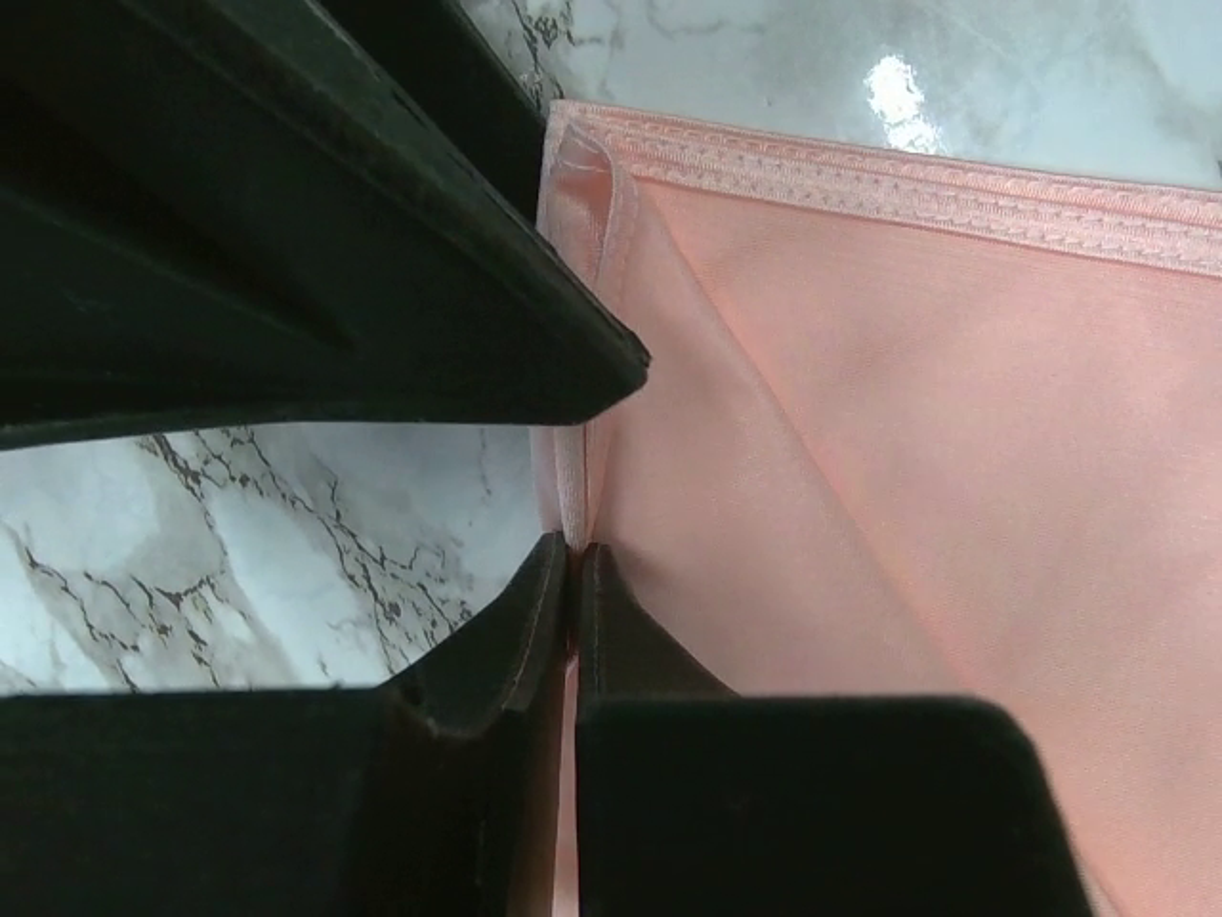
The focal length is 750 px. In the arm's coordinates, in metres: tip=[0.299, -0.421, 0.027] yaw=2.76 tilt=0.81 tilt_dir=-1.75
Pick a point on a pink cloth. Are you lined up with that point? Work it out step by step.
Pink cloth: pixel (913, 459)
Where the gripper would land if lowered straight down: (591, 555)
Error right in the image ≈ 0.063 m
Error up in the image ≈ 0.020 m
Image right, in the arm's axes = (cos(yaw), sin(yaw)) = (cos(2.76), sin(2.76)) = (-0.928, 0.372)
Image up, in the arm's axes = (-sin(yaw), cos(yaw)) = (-0.372, -0.928)
Move = error right × image right + error up × image up = 0.063 × (-0.928, 0.372) + 0.020 × (-0.372, -0.928) = (-0.066, 0.005) m
New position = tip + move = (0.299, -0.421) + (-0.066, 0.005) = (0.233, -0.416) m
Distance to move = √((-0.066)² + 0.005²) = 0.066 m
Lined up (within 0.02 m)? 0.066 ≥ 0.02, so no
